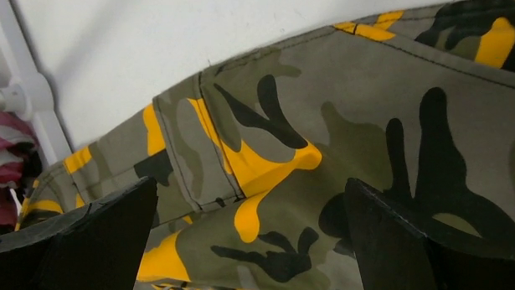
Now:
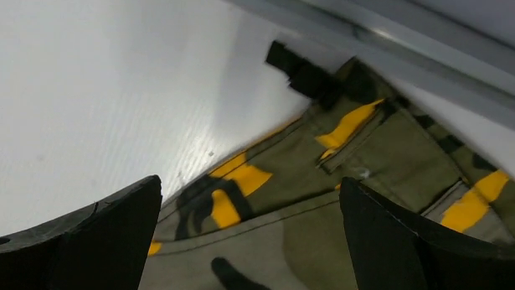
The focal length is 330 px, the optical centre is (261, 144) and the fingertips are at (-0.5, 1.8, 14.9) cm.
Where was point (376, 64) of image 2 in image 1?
out of view
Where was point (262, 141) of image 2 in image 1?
out of view
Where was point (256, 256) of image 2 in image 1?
[482, 118]
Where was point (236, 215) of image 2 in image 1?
[504, 57]
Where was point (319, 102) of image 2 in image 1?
out of view
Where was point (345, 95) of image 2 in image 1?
out of view
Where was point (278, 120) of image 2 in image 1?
out of view
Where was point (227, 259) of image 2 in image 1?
[447, 97]
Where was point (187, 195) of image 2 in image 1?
[463, 6]
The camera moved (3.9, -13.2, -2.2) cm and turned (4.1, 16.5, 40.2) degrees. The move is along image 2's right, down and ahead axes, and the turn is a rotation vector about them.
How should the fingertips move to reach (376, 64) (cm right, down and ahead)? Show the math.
Same point in image 1: out of view, so can't triangulate
Depth ≈ 19.7 cm
Right of the camera = (x − centre x) × depth ÷ focal length = (376 − 261) × 19.7 ÷ 330 = 6.9 cm
Down from the camera = (y − centre y) × depth ÷ focal length = (64 − 144) × 19.7 ÷ 330 = -4.8 cm
Offset = (right, down, depth) − fingertips = (6.9, -4.8, 19.7) − (-0.5, 1.8, 14.9) = (7.4, -6.6, 4.8) cm
Would the fingertips close on that exact spot? no
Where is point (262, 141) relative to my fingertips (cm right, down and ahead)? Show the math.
Same point in image 1: out of view, so can't triangulate
Depth ≈ 21.0 cm
Right of the camera = (x − centre x) × depth ÷ focal length = (262 − 261) × 21.0 ÷ 330 = 0.1 cm
Down from the camera = (y − centre y) × depth ÷ focal length = (141 − 144) × 21.0 ÷ 330 = -0.2 cm
Offset = (right, down, depth) − fingertips = (0.1, -0.2, 21.0) − (-0.5, 1.8, 14.9) = (0.6, -2.0, 6.1) cm
Would the fingertips close on that exact spot? no
